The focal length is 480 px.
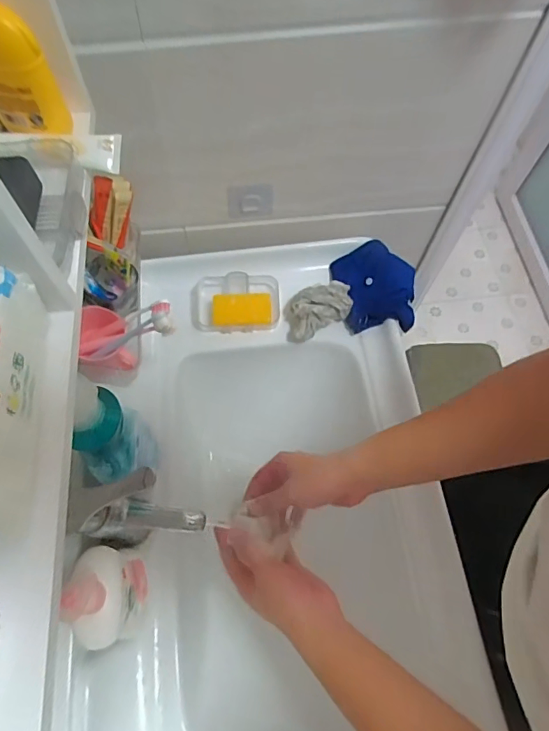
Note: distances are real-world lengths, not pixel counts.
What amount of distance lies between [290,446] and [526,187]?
1.388 m

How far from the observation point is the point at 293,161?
2.085 feet

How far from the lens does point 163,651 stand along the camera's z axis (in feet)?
2.029

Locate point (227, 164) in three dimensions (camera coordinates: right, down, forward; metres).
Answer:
(-0.064, -0.272, 0.622)

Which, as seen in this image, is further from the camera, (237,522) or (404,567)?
(404,567)

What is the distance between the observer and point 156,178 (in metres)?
0.634

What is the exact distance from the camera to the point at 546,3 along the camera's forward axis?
0.487 meters

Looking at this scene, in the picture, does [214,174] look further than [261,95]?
Yes

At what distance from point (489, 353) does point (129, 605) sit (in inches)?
45.94

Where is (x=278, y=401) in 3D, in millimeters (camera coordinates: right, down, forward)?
(5, 57, 787)

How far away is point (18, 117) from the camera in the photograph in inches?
15.41

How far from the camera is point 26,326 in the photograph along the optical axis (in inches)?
11.91

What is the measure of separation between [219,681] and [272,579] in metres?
0.211

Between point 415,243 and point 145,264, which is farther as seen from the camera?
point 415,243

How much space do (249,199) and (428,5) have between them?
0.321 m

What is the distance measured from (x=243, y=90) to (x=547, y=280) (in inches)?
57.98

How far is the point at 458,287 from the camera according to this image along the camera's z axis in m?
1.641

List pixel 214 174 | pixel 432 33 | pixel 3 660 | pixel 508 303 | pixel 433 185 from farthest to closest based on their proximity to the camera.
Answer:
pixel 508 303 → pixel 433 185 → pixel 214 174 → pixel 432 33 → pixel 3 660

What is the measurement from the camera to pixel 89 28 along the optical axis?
0.451 meters

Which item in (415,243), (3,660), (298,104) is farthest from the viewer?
(415,243)

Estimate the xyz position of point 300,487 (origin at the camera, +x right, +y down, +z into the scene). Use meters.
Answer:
(0.026, 0.127, 0.510)

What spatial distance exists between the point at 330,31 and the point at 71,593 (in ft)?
2.018

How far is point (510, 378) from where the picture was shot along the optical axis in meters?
0.444
